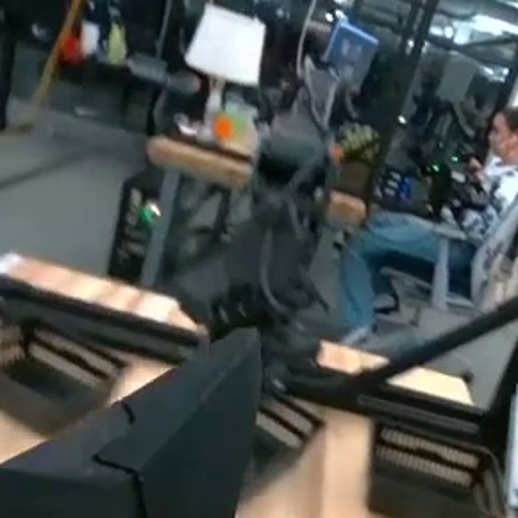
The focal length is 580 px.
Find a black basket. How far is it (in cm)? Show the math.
Pixel: (436, 479)
Opposite edges: (371, 466), (502, 501)
Size in pixels = √((502 − 371)² + (501 − 466)²) = 136 px
Physical size ≈ 15.3 cm
Distance from the camera = focal length × physical size ÷ size in pixels = 580 × 15.3 ÷ 136 = 65.2 cm
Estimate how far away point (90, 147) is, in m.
5.048
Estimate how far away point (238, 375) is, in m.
0.088
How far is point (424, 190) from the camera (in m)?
2.378
